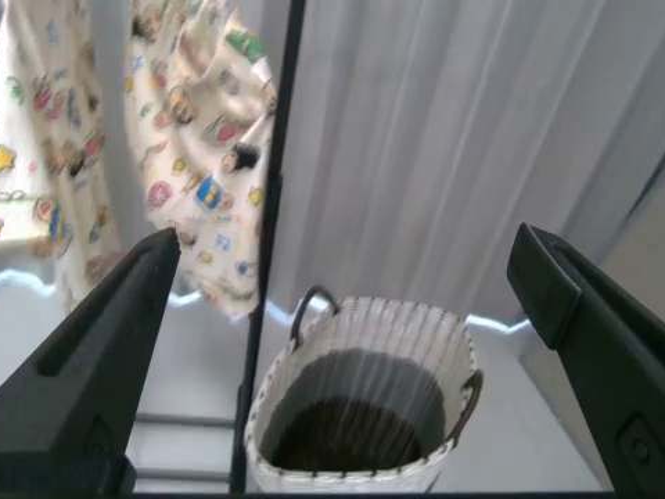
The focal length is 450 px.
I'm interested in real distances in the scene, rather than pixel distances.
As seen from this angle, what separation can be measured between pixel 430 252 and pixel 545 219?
39.1cm

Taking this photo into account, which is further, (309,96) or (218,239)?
(309,96)

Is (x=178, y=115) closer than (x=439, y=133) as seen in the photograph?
Yes

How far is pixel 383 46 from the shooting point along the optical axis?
1.13m

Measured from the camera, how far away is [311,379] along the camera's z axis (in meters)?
0.98

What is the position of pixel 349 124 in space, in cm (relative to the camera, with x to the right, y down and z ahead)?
(4.8, -34.9, 123.7)

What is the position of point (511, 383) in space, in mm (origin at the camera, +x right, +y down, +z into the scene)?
(574, 427, 1449)

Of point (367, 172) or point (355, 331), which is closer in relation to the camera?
point (355, 331)

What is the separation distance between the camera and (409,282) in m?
1.60

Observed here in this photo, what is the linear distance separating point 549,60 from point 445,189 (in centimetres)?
43.9

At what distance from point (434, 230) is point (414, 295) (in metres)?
0.28

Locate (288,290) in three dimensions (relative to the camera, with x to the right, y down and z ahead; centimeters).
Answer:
(-14.9, 13.8, 153.1)

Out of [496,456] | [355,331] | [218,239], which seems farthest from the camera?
[496,456]

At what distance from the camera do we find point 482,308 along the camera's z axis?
1725 millimetres

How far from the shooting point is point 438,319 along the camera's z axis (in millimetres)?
985

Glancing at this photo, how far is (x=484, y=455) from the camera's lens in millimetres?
1206

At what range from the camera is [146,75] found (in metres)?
0.64

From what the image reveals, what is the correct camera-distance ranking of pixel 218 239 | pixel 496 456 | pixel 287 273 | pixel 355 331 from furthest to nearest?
pixel 287 273
pixel 496 456
pixel 355 331
pixel 218 239

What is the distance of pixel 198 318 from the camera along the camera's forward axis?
138.1 cm

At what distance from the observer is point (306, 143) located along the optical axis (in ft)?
4.10

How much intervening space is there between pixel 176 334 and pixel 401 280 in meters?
0.78

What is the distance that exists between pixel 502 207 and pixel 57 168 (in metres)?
1.30

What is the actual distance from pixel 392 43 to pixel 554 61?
460 mm
